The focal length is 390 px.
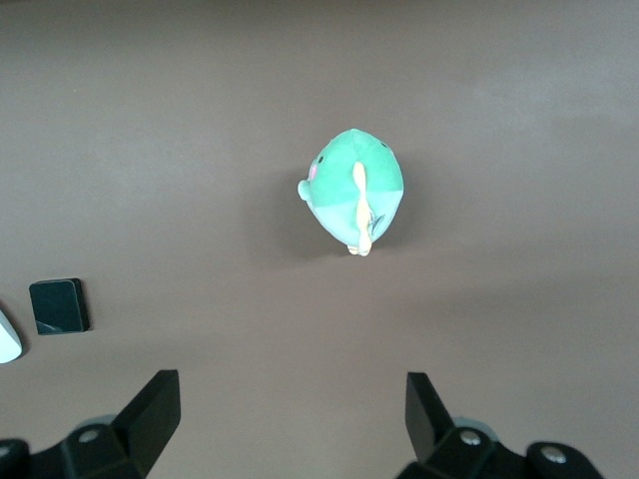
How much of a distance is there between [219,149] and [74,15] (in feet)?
0.895

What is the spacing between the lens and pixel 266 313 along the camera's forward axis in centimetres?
59.6

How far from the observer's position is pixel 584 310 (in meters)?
0.585

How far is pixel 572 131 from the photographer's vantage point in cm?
55.0

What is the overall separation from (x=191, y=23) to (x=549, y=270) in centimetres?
63.5

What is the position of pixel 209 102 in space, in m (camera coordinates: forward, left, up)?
(0.555, 0.163, 0.200)

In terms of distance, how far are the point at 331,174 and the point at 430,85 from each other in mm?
251

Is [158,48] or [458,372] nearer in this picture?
[158,48]

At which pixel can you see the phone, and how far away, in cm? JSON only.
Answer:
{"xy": [58, 305], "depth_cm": 58.6}

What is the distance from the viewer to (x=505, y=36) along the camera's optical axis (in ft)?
1.756

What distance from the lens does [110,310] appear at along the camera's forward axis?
0.600 meters

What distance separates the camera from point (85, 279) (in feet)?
1.950

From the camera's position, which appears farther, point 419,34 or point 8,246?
point 8,246

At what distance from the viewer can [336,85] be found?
54.9 centimetres

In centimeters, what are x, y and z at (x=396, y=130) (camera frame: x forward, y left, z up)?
(55.5, -10.8, 16.0)

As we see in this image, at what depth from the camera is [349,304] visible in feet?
1.941

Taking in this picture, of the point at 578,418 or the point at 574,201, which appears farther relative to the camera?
the point at 578,418

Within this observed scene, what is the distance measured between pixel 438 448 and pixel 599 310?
0.622 m

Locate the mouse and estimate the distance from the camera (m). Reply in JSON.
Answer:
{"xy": [7, 339], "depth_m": 0.590}
